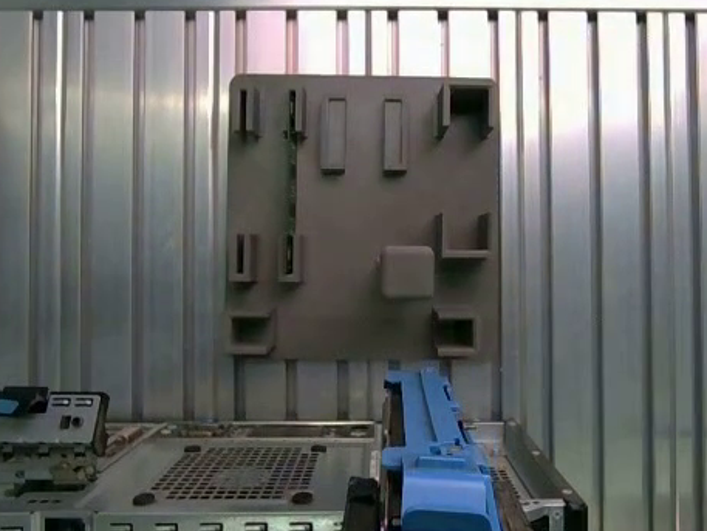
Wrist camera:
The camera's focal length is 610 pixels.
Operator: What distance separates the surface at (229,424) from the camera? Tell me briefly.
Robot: 18.0 inches or so.
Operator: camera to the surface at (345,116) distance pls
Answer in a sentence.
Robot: That's 18.1 inches.
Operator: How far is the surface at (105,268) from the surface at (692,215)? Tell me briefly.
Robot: Straight line: 18.1 inches.
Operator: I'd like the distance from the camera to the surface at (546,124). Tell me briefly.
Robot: Approximately 18.5 inches.
